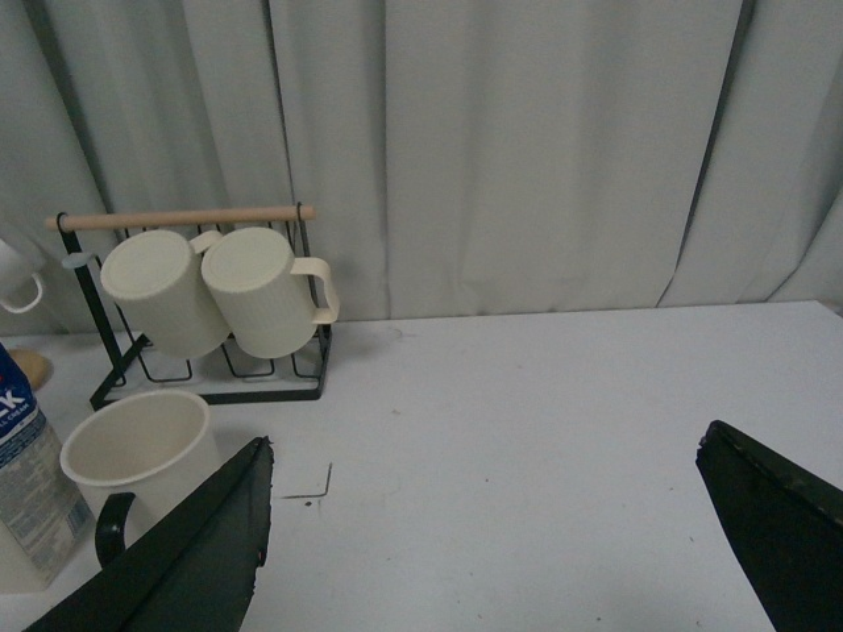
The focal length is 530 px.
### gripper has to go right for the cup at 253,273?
no

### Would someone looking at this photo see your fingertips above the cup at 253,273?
no

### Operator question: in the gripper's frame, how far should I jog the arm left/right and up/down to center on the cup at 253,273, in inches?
left: 5.7 inches, down: 4.3 inches

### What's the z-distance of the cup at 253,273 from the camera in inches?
about 16.8 inches

